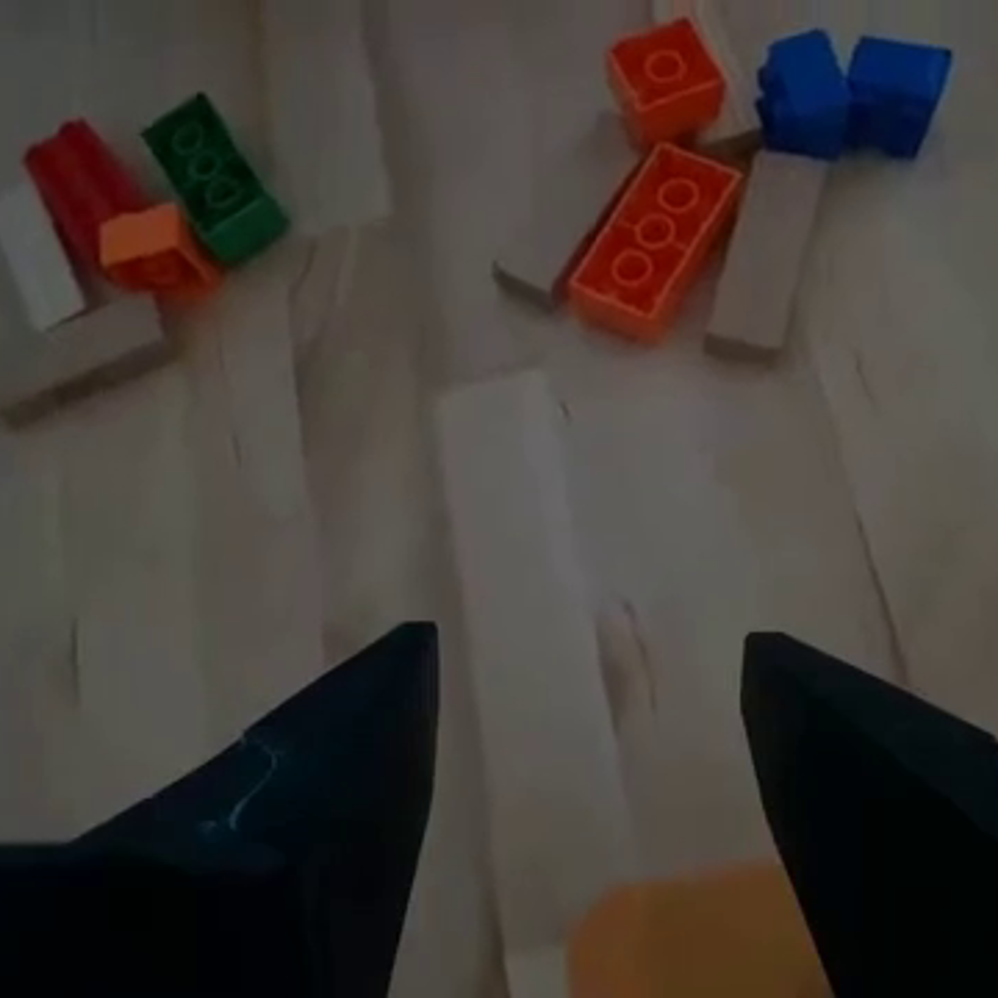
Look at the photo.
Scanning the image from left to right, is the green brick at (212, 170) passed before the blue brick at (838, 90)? Yes.
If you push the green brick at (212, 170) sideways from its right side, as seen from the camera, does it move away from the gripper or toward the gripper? Away from the gripper.
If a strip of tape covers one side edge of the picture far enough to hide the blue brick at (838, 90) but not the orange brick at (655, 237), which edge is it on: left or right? Right.
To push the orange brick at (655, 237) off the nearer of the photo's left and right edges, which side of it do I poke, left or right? Left.
